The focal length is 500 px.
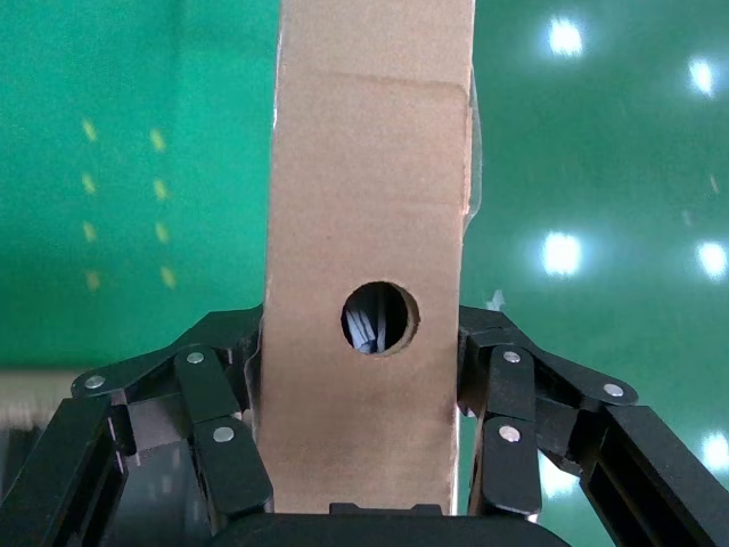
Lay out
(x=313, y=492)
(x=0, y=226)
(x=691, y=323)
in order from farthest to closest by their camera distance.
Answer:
(x=691, y=323) → (x=0, y=226) → (x=313, y=492)

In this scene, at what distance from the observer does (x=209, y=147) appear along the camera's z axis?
51.0 cm

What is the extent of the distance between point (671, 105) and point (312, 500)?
704 millimetres

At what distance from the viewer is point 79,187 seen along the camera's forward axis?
465mm

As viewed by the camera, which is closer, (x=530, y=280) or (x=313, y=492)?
(x=313, y=492)

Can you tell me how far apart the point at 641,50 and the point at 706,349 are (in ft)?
1.231

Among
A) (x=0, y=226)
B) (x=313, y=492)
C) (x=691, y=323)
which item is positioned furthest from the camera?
(x=691, y=323)

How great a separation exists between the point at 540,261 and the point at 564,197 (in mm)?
82

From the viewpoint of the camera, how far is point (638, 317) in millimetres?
602

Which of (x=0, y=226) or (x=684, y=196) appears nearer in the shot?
(x=0, y=226)

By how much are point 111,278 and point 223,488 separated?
0.451 metres

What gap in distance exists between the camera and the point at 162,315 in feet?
1.575

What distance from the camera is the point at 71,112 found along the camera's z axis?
468mm

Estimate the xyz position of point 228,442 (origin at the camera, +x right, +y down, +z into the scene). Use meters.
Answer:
(-0.024, 0.030, 0.086)

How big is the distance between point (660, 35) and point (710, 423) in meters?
0.481

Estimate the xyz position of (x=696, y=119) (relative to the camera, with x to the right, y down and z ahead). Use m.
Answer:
(0.417, -0.195, 0.652)

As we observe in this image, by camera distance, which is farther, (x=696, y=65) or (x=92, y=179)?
(x=696, y=65)

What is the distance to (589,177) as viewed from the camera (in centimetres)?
60.2

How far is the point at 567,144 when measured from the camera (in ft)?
1.961

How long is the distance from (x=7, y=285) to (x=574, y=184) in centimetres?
60.8

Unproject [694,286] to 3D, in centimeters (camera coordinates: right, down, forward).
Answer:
(40.0, 1.6, 62.8)

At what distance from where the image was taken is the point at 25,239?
44.5 cm

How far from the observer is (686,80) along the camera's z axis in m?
0.653
